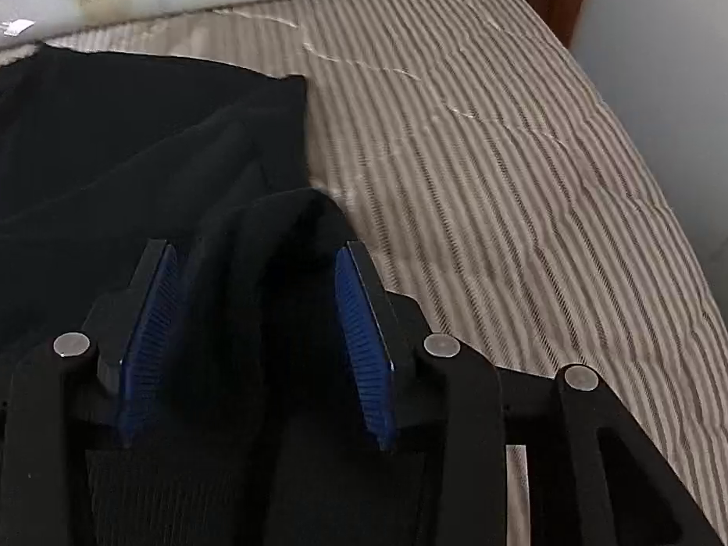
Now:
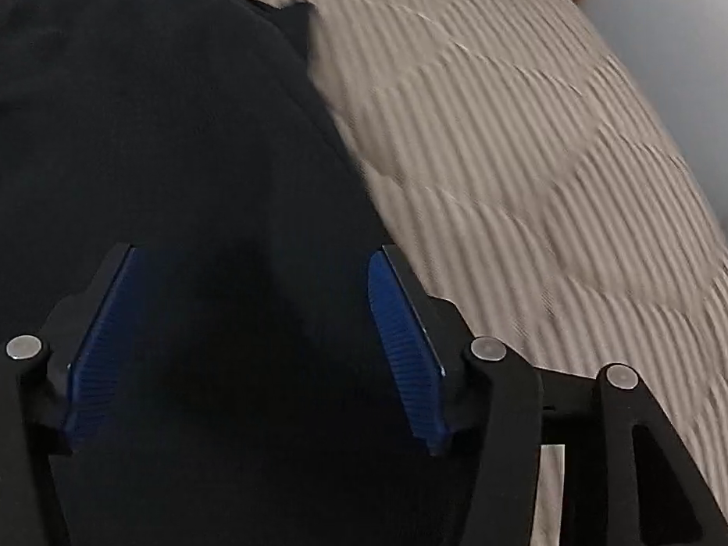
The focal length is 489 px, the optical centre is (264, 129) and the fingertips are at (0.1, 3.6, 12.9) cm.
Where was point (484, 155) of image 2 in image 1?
[470, 224]
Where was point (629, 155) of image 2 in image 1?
[614, 211]
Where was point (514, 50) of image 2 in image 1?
[503, 107]
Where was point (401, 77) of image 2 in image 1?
[392, 147]
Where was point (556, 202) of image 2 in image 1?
[539, 267]
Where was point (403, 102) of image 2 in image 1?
[394, 174]
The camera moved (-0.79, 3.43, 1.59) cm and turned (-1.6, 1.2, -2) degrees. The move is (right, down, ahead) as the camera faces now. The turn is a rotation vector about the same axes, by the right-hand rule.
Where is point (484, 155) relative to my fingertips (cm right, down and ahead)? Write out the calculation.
Match in image 1: (470, 224)
Lens distortion: too large to triangulate
Depth ≈ 22.7 cm
Right of the camera ≈ 11.0 cm
Down from the camera ≈ 1.3 cm
From the fingertips = (right, down, depth) - fingertips = (11.0, 1.3, 22.7) - (0.1, 3.6, 12.9) = (10.9, -2.3, 9.8) cm
If I closed now, would that point be between the fingertips? no
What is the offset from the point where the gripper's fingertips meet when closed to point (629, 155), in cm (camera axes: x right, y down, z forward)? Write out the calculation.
Match in image 1: (614, 211)
Lens distortion: too large to triangulate
Depth ≈ 22.2 cm
Right of the camera ≈ 20.9 cm
Down from the camera ≈ 1.5 cm
From the fingertips = (right, down, depth) - fingertips = (20.9, 1.5, 22.2) - (0.1, 3.6, 12.9) = (20.8, -2.1, 9.3) cm
If I closed now, would that point be between the fingertips? no
